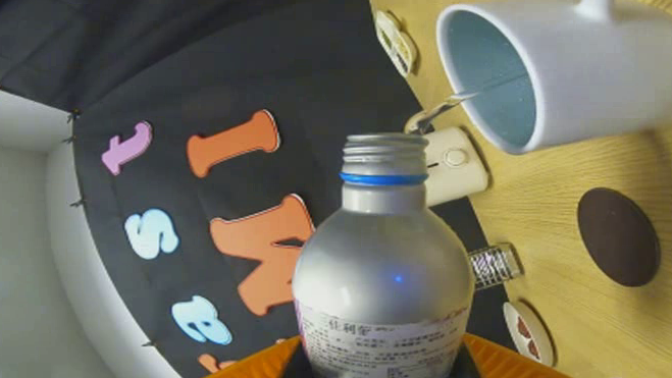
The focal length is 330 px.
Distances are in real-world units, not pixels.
- range pixel [336, 93] to pixel [130, 297]: 104.1 cm
- white ceramic cup (x, y): [586, 81]
- viewer distance to pixel [384, 138]: 10.3 cm
- the round brown coaster observed depth: 19.6 cm
- line length pixel [606, 178] to the uncapped silver metal bottle at [381, 290]: 22.3 cm
